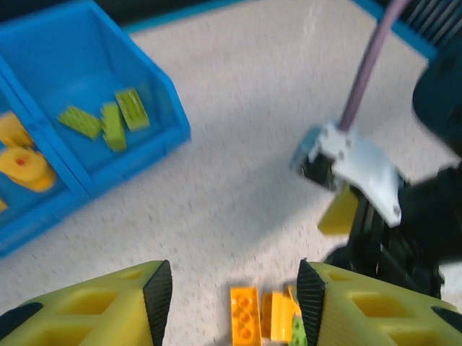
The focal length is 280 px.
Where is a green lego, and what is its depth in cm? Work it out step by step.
Pixel: (133, 112)
Opposite edges: (123, 113), (142, 105)
Size in the image = √((142 − 123)² + (113 − 105)²) = 21 px
Real size ≈ 3.1 cm
Distance = focal length × real size / size in the image = 280 × 3.1 / 21 = 41.3 cm
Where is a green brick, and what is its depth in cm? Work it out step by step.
Pixel: (84, 122)
Opposite edges: (76, 130), (85, 111)
Size in the image = √((85 − 76)² + (130 − 111)²) = 21 px
Real size ≈ 3.3 cm
Distance = focal length × real size / size in the image = 280 × 3.3 / 21 = 44.0 cm
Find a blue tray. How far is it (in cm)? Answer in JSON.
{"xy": [66, 55], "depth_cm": 42.0}
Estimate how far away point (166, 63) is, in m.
0.513
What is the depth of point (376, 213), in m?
0.184
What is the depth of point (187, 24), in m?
0.571
